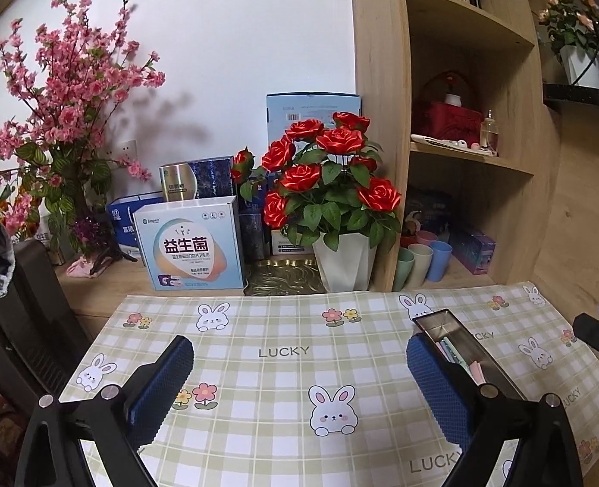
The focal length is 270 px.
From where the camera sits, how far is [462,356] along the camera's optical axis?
40.5cm

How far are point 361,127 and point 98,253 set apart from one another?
3.176 ft

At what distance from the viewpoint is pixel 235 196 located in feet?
2.116

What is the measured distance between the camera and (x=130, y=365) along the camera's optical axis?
1.291ft

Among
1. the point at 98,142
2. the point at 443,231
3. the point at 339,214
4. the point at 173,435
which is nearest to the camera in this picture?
the point at 173,435

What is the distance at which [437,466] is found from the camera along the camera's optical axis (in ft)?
0.742

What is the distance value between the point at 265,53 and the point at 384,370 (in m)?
0.896

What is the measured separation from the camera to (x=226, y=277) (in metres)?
0.672

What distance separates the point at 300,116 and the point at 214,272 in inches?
19.43

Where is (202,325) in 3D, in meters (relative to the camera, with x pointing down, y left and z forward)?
(0.170, 0.207, 0.516)

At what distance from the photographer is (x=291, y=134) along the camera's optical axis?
478 millimetres

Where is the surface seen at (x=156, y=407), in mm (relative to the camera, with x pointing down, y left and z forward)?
(55, 49, 68)

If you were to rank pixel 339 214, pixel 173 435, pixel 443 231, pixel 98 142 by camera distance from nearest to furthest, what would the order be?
pixel 173 435
pixel 339 214
pixel 98 142
pixel 443 231

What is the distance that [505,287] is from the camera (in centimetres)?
60.2

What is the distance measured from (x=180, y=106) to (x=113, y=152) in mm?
319

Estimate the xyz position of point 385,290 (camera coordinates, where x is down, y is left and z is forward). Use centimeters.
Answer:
(10.8, -20.3, 59.8)

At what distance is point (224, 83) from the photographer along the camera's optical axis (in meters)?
0.712

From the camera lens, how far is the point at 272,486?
225 mm

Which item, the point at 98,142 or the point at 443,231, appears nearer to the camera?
the point at 98,142

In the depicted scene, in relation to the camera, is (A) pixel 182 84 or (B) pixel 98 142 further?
(A) pixel 182 84

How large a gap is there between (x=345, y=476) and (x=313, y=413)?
0.377ft

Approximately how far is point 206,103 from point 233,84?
0.346ft
